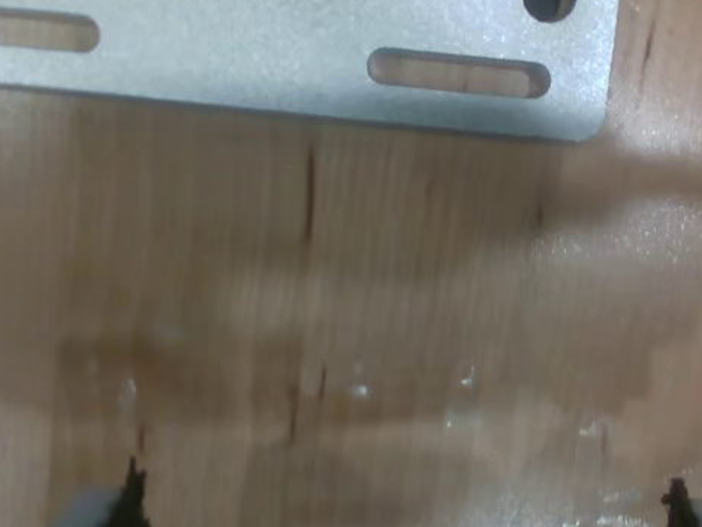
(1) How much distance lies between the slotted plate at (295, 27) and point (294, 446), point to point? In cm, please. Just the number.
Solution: 7.6
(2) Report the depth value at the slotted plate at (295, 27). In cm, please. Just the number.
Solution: 16.0
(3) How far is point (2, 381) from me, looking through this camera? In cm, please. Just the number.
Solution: 17.3
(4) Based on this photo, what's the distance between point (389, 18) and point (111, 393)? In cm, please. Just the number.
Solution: 8.5
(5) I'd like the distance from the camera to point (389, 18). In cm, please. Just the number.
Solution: 15.9
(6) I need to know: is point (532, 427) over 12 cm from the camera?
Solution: Yes
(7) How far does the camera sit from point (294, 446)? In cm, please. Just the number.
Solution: 17.1
